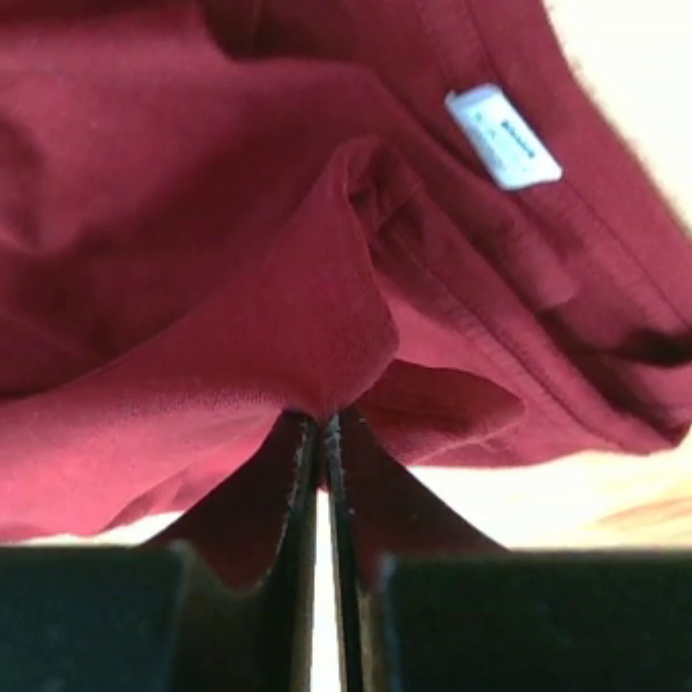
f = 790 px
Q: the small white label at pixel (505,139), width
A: approx. 0.013 m
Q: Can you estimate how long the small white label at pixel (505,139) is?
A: approx. 0.027 m
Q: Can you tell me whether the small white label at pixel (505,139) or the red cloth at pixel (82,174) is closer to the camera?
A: the small white label
